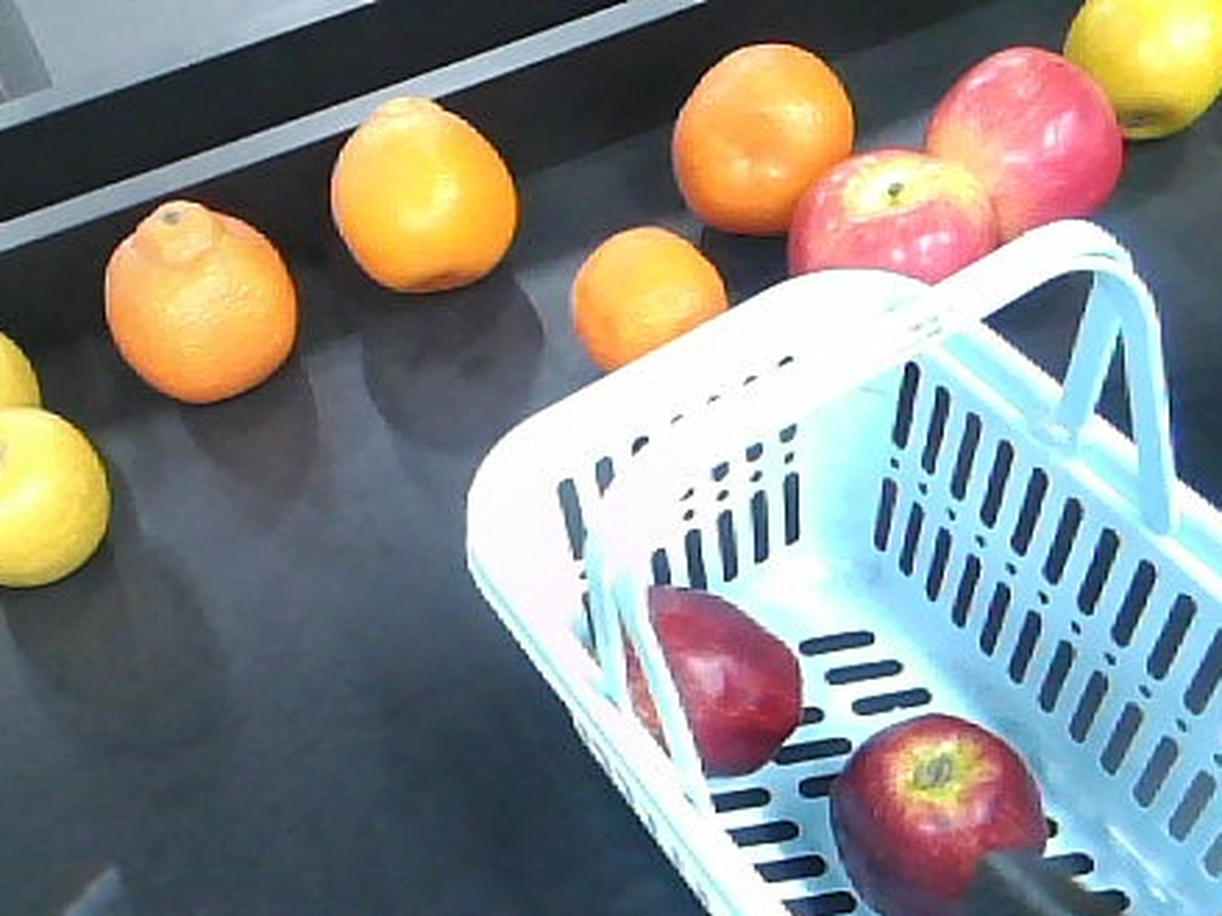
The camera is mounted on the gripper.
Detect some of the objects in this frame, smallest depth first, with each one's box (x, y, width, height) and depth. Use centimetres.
1. dark red apple: [626, 585, 176, 192]; 51.0 cm
2. dark red apple: [788, 148, 211, 133]; 62.0 cm
3. pinkish red apple: [924, 47, 201, 195]; 64.3 cm
4. orange fruit: [571, 226, 158, 144]; 64.4 cm
5. orange fruit: [103, 200, 195, 204]; 67.3 cm
6. orange fruit: [671, 42, 184, 195]; 68.5 cm
7. orange fruit: [331, 97, 187, 195]; 68.7 cm

